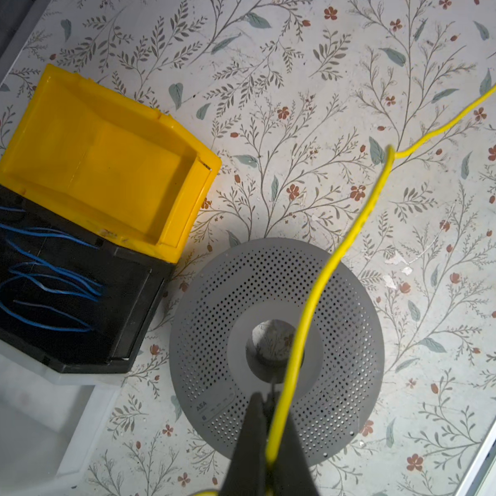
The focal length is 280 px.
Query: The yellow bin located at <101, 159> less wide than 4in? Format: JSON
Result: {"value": false}
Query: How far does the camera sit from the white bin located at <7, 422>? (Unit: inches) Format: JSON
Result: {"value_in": 12.3}
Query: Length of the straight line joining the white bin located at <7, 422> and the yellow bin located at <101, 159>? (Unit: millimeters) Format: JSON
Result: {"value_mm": 299}
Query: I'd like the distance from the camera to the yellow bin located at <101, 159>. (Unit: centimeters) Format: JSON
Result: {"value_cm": 34.1}
